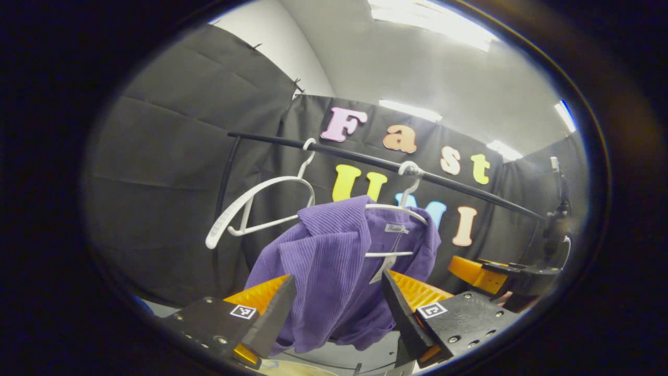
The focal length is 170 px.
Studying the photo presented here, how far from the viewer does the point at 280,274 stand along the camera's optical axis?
18.8cm

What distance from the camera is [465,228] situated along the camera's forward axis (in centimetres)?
78.2

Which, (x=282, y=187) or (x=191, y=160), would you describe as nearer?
(x=191, y=160)

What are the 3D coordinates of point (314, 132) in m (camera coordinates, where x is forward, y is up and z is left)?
(1.134, 0.477, 0.136)

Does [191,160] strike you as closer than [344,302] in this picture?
No

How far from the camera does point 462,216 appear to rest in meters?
0.798

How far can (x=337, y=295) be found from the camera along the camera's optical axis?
0.201 metres

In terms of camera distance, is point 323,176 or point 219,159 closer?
point 219,159

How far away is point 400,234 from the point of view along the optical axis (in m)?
0.310

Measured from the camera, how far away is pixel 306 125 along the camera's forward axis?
1144mm

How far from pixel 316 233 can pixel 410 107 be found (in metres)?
3.209

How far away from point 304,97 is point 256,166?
788 mm

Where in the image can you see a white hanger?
(390, 255)

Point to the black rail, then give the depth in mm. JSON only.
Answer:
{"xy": [365, 160], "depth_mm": 322}

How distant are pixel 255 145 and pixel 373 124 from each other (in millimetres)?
847

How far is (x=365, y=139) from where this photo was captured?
3.563 feet

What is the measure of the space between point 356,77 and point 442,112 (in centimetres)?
163.2

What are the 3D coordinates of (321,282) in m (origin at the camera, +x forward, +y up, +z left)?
(0.206, -0.148, 0.017)

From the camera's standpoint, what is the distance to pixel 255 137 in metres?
0.394
